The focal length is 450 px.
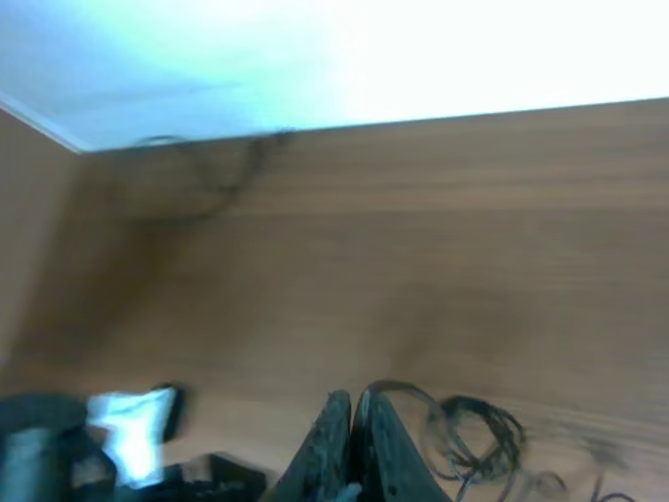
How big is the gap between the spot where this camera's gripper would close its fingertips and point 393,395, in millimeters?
469

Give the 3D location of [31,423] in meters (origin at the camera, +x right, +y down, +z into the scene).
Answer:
(-0.162, 0.092, 0.252)

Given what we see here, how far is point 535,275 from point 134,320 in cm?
60.8

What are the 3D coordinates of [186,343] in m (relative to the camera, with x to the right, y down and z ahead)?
(-0.219, 0.138, 0.688)

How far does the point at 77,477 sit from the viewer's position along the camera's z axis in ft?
0.88

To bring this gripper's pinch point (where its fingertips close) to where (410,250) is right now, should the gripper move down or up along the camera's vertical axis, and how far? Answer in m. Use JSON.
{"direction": "up", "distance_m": 0.036}

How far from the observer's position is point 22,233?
871mm

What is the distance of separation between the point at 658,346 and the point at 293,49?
548 millimetres

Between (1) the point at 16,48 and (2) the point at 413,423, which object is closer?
(2) the point at 413,423

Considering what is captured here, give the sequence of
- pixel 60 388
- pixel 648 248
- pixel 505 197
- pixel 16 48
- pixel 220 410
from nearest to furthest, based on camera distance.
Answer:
pixel 648 248 < pixel 505 197 < pixel 220 410 < pixel 16 48 < pixel 60 388

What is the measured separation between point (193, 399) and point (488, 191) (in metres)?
0.50

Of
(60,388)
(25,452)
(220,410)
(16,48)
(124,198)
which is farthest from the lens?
(124,198)

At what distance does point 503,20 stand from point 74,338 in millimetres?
797

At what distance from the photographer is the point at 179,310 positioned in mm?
717

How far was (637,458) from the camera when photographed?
421 mm

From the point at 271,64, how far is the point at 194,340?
1.347 feet

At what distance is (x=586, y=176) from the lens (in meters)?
0.54

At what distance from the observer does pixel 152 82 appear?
71.3 centimetres

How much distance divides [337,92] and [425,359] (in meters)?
0.39

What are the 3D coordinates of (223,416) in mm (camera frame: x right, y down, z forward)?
(-148, 222, 619)

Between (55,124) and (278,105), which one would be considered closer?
(278,105)

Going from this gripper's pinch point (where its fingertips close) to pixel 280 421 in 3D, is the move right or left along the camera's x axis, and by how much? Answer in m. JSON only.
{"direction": "left", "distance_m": 0.074}

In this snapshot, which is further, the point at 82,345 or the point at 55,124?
the point at 55,124

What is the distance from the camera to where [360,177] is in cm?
67.4

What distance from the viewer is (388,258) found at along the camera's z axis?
1.992ft

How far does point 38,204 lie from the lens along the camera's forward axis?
894 mm

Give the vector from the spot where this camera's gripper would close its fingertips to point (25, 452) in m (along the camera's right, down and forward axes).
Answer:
(-0.167, 0.071, 0.152)
